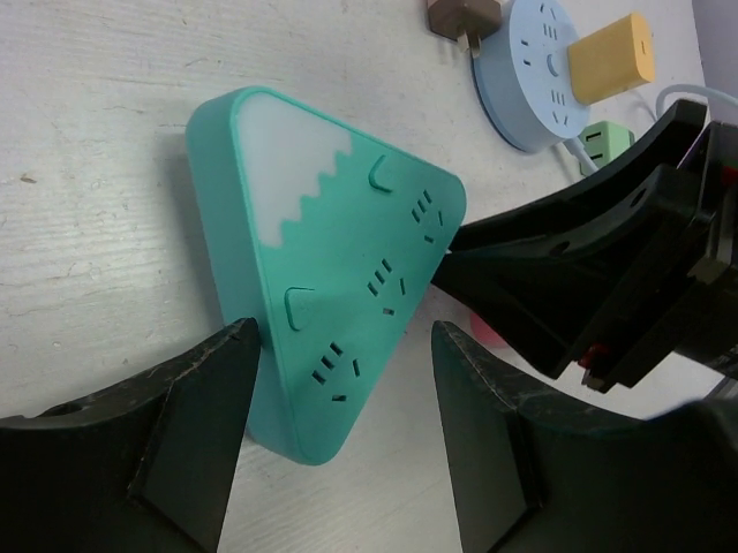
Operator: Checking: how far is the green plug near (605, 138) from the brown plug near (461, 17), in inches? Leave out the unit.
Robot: 6.6
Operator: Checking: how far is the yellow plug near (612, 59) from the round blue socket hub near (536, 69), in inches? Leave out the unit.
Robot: 2.0
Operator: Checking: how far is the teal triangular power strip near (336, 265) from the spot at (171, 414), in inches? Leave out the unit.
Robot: 3.7
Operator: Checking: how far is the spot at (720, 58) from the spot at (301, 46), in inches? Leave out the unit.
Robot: 26.8
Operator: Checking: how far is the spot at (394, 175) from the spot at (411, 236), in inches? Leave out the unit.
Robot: 1.1
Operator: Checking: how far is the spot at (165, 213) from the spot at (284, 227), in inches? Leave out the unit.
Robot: 2.1
